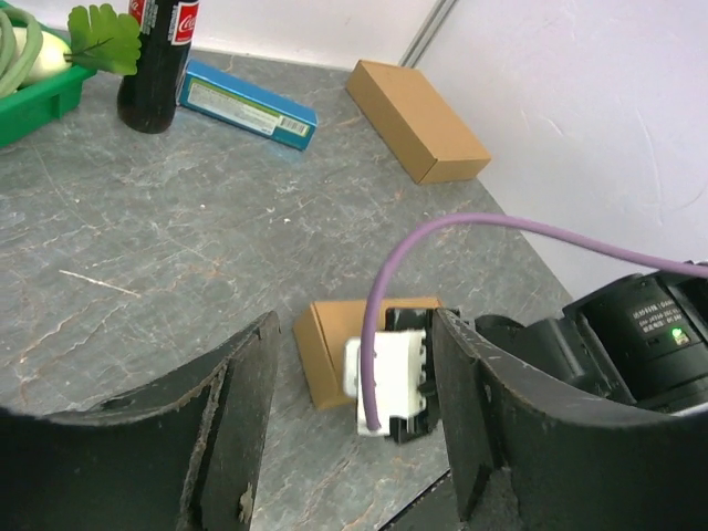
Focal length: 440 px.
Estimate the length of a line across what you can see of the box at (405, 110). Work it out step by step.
Actual size ≈ 28.8 cm
Endpoints: (365, 61), (461, 179)
Size in the image = sqrt((461 - 365)^2 + (179 - 61)^2) = 152 px
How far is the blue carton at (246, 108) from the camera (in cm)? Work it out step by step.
Actual size ≈ 6.1 cm
Endpoints: (239, 126), (256, 85)
Size in the image = sqrt((256 - 239)^2 + (126 - 85)^2) = 44 px
Distance = focal length * actual size / size in the image = 440 * 6.1 / 44 = 61.0 cm
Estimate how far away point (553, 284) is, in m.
0.80
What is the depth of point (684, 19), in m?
0.65
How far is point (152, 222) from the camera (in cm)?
46.0
